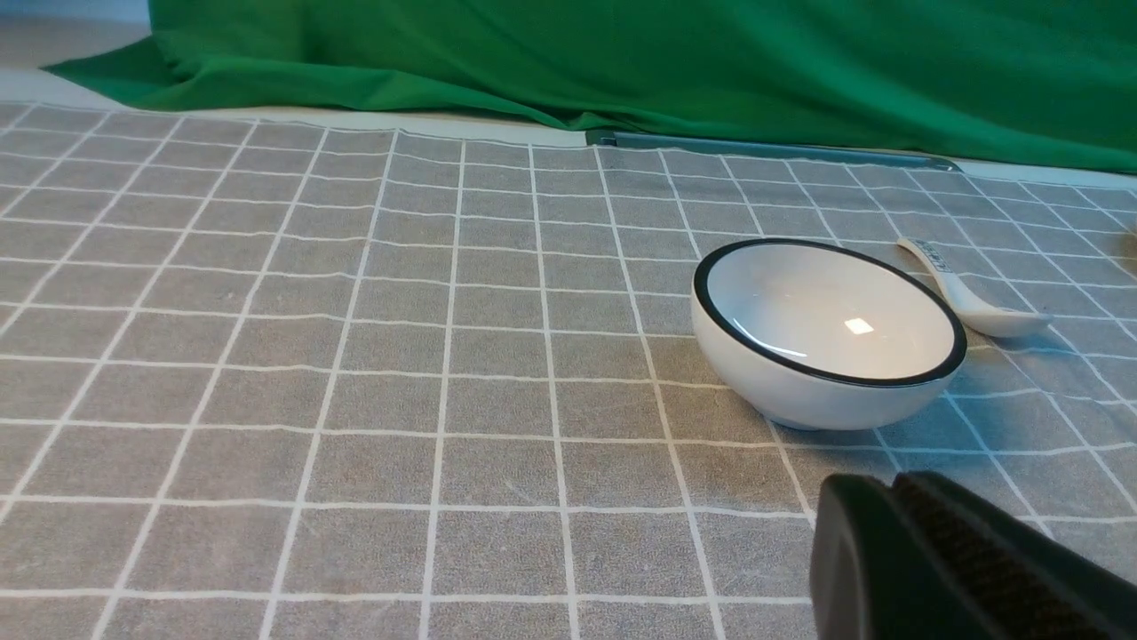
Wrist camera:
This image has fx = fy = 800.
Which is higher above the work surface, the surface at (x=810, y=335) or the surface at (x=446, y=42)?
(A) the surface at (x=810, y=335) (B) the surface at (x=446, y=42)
(B)
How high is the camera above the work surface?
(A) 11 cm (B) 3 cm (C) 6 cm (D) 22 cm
(D)
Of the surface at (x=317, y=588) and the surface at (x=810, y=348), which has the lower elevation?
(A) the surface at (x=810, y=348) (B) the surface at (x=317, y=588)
(B)
